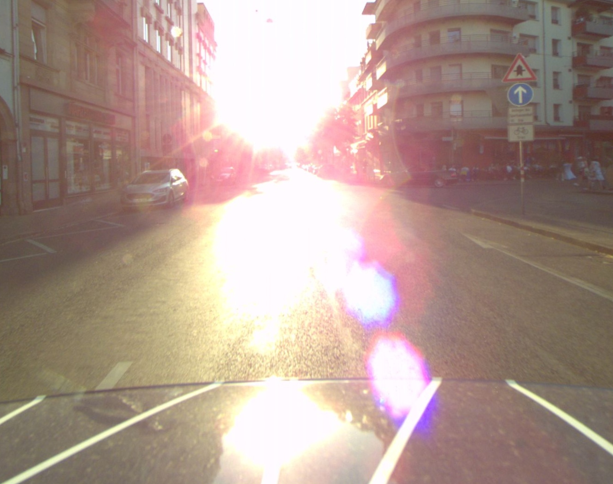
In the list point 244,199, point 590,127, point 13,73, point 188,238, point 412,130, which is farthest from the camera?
point 590,127

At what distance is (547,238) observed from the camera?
8.94 metres

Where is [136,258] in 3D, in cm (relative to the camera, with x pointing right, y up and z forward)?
(-315, -27, 790)

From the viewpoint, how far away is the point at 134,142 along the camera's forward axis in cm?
2326

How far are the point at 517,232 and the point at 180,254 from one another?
780cm

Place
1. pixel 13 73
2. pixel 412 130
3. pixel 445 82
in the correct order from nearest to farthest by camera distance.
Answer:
1. pixel 13 73
2. pixel 445 82
3. pixel 412 130

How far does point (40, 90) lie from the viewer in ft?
45.7

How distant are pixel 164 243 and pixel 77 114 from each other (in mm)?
11083

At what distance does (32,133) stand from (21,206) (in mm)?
2660

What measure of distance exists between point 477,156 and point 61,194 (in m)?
28.5

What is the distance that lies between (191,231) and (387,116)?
115 ft

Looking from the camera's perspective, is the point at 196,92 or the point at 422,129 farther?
the point at 196,92

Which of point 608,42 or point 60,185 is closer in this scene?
point 60,185

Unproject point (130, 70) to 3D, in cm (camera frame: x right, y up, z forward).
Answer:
(-1000, 967, 2235)

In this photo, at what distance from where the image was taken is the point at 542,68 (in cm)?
3368

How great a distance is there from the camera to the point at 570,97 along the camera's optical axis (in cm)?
3587

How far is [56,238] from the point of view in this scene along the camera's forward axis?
10.6 meters

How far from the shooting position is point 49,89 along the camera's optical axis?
14.5 meters

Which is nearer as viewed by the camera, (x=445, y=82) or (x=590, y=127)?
(x=445, y=82)

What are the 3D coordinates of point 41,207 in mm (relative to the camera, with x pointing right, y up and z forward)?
(-9575, 1262, 15029)

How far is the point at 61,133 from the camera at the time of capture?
15915mm

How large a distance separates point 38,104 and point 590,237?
55.5 feet

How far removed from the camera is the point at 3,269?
7.53 metres
